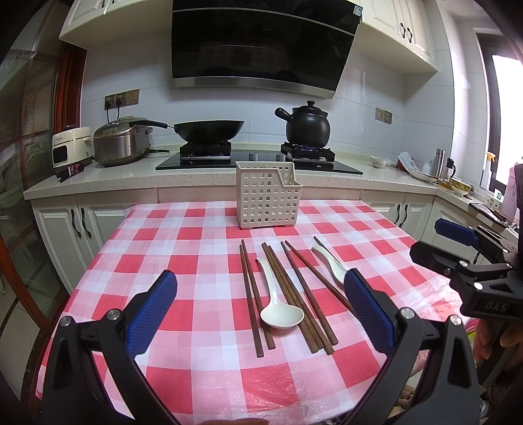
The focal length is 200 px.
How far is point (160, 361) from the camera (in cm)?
17.0
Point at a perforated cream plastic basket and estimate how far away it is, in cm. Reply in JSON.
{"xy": [267, 189], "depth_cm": 45.2}
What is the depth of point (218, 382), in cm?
16.0
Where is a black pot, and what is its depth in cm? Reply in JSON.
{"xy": [307, 127], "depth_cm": 79.4}
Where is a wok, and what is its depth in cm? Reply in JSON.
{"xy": [220, 130], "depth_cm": 72.5}
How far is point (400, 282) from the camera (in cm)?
30.9
